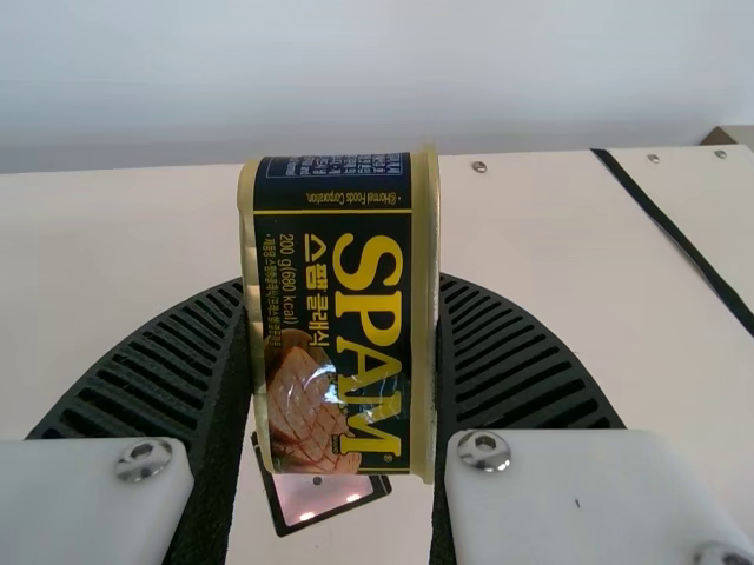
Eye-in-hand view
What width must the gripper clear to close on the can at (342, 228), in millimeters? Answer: 46mm.
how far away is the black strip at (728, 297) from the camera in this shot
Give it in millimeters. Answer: 404mm.
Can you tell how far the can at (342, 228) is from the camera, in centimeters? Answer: 11cm.
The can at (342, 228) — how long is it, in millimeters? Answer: 81mm.
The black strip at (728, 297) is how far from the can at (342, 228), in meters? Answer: 0.44m.
